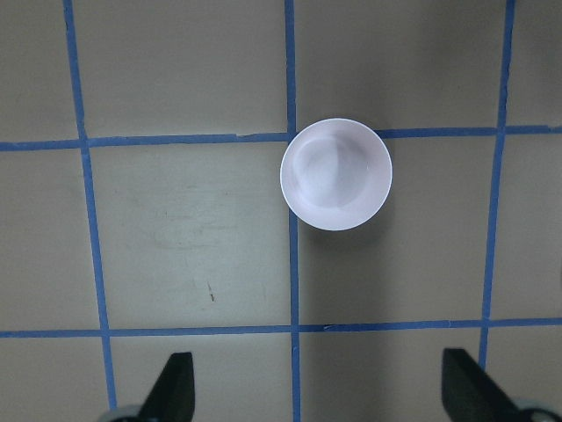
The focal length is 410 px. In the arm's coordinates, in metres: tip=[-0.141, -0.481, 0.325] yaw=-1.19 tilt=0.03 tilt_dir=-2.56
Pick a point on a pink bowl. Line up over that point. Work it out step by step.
Pink bowl: pixel (336, 174)
Going straight down, the gripper lands at: (294, 221)
Offset right in the image ≈ 0.050 m
Offset up in the image ≈ 0.055 m
Image right, in the arm's axes = (cos(yaw), sin(yaw)) = (cos(-1.19), sin(-1.19)) = (0.372, -0.928)
Image up, in the arm's axes = (-sin(yaw), cos(yaw)) = (0.928, 0.372)
Move = offset right * image right + offset up * image up = 0.050 * (0.372, -0.928) + 0.055 * (0.928, 0.372) = (0.070, -0.026) m
Target = tip + move = (-0.141, -0.481) + (0.070, -0.026) = (-0.071, -0.507) m
Distance to move = sqrt(0.070^2 + (-0.026)^2) = 0.075 m
Lined up before moving (within 0.02 m)? 0.075 >= 0.02, so no
